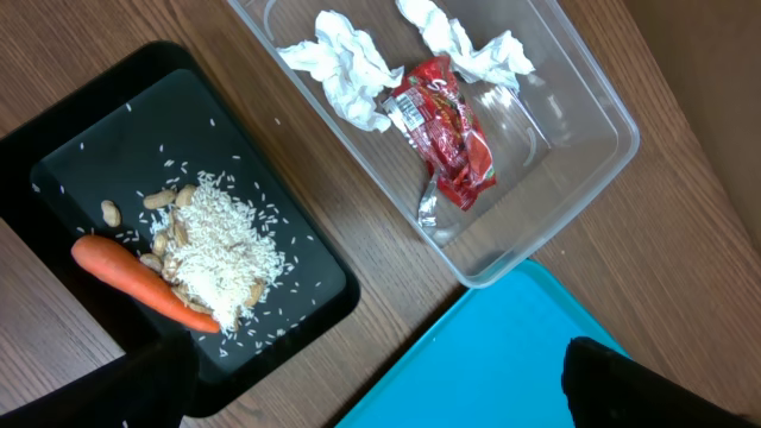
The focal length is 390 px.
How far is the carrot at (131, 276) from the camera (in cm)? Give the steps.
Real size ≈ 13.3 cm
Edge pixels: (78, 241), (215, 332)
Apparent size = √((215 - 78)² + (332 - 241)²) = 164 px
Depth = focal length · real size / apparent size = 390 · 13.3 / 164 = 31.6 cm
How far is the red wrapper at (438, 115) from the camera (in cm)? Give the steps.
Real size ≈ 12.4 cm
Edge pixels: (410, 73), (487, 187)
Apparent size = √((487 - 410)² + (187 - 73)²) = 138 px
Depth = focal length · real size / apparent size = 390 · 12.4 / 138 = 35.0 cm
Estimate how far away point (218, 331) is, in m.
0.348
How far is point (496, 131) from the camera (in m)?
0.383
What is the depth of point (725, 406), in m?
0.457
